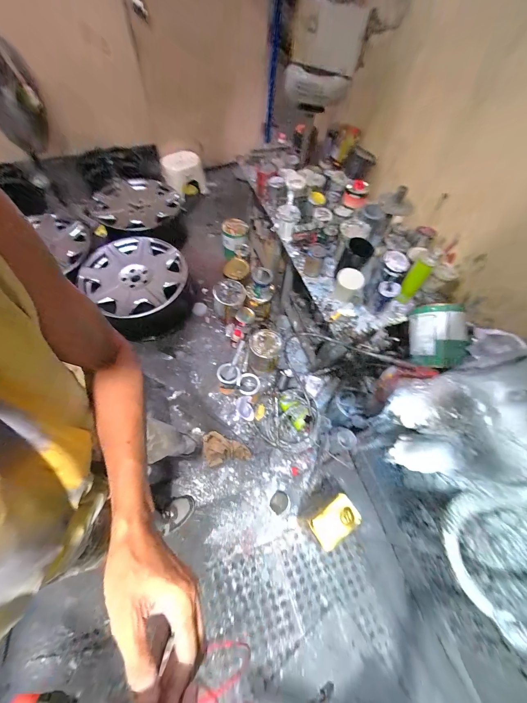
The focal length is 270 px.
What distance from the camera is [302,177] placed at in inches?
47.66

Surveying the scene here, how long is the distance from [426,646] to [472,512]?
842mm

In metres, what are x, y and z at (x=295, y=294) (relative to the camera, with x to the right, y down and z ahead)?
(0.190, -0.335, 1.577)

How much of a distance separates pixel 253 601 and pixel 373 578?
49.5 cm

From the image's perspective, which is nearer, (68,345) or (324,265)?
(68,345)

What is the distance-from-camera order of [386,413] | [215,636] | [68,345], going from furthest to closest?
[215,636], [386,413], [68,345]

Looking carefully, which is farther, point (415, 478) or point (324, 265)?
point (324, 265)

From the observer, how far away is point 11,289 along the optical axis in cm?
19.2

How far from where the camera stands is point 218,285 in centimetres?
149.9

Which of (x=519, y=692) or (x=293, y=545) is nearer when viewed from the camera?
(x=519, y=692)

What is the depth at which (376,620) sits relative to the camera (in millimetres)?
1027

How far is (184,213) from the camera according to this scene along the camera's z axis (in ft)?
7.20

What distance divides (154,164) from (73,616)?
8.909 feet

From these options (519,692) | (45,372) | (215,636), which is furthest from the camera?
(215,636)

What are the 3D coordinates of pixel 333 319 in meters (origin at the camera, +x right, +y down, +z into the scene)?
(0.264, -0.121, 1.003)

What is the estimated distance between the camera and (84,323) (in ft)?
1.09

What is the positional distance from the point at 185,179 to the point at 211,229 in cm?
54.1

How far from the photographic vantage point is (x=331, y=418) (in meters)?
1.34

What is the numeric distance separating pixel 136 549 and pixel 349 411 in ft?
3.50

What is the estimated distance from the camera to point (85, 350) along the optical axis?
33.4cm

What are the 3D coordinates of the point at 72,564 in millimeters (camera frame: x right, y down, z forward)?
(-362, 404, 505)

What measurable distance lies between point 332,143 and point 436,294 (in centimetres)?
102.0

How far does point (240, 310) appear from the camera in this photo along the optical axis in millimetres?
1514
